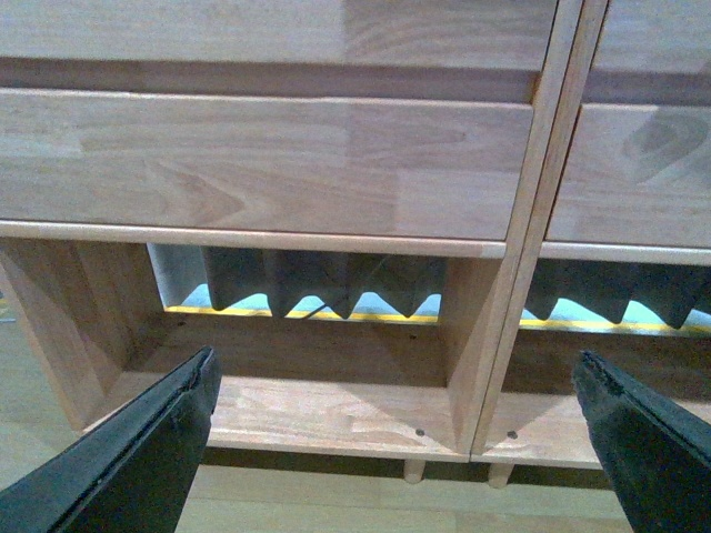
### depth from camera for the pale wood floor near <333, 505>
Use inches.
around 27.7 in

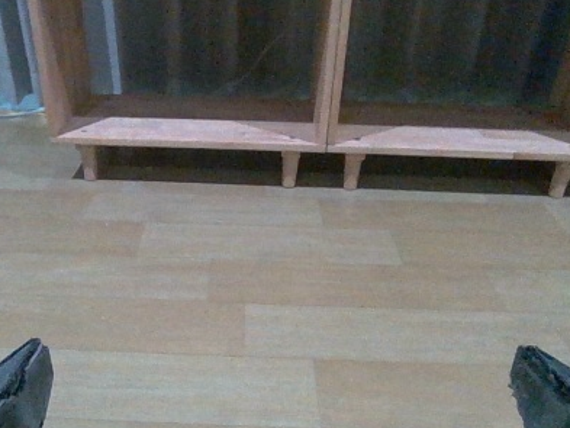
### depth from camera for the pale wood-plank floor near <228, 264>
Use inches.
around 41.0 in

